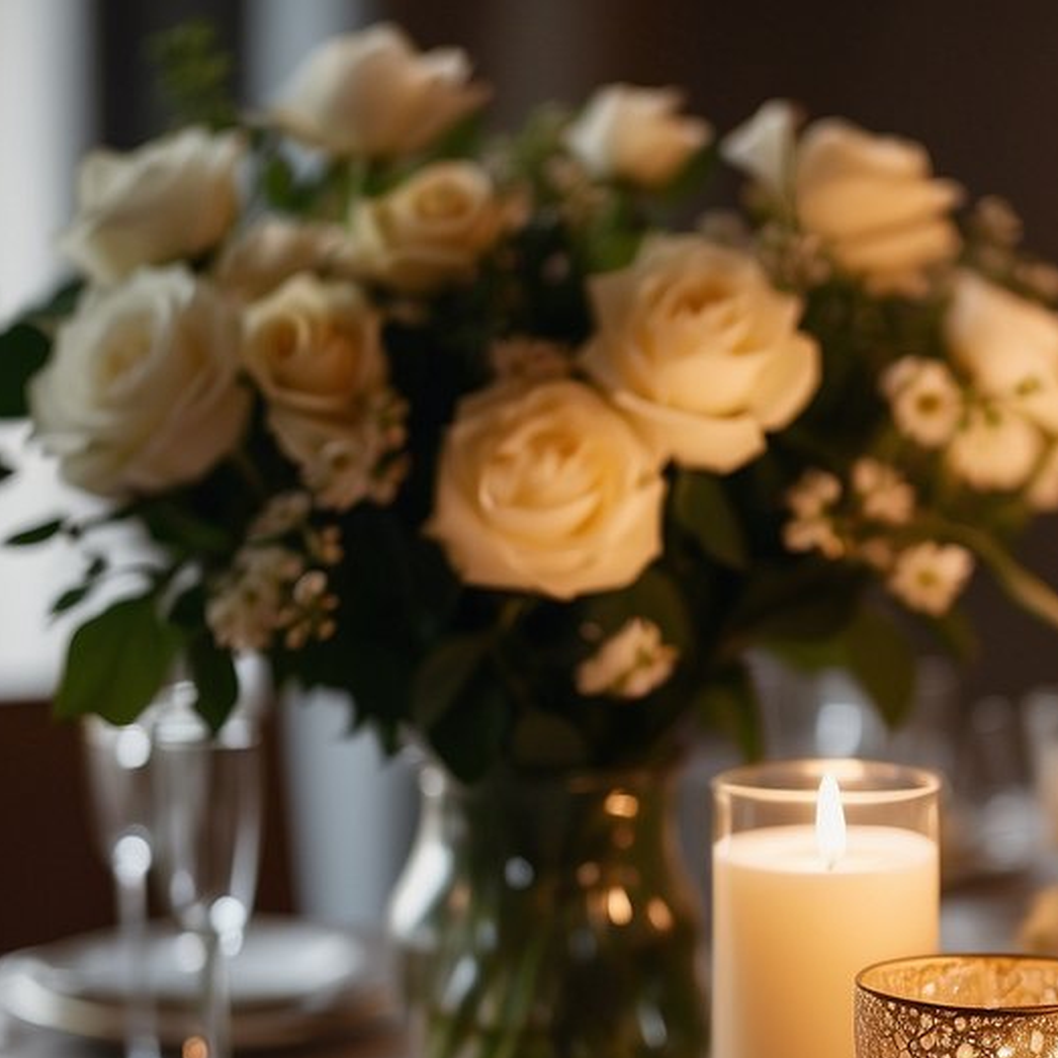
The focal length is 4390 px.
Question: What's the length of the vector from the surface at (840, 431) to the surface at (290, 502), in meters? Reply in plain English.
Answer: The distance separating the surface at (840, 431) and the surface at (290, 502) is roughly 0.25 metres.

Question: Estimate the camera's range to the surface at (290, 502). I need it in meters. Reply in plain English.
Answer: Seen from the camera, the surface at (290, 502) lies at a depth of 1.68 metres.

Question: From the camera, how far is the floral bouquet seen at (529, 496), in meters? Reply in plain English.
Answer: From the viewpoint of this photo, the floral bouquet seen at (529, 496) is 1.68 metres away.

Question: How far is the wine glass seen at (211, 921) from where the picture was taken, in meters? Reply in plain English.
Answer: The z-distance from the camera to the wine glass seen at (211, 921) is 1.88 metres.

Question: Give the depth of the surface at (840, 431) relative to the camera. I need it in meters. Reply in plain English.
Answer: In this image, the depth of the surface at (840, 431) is roughly 1.82 metres.

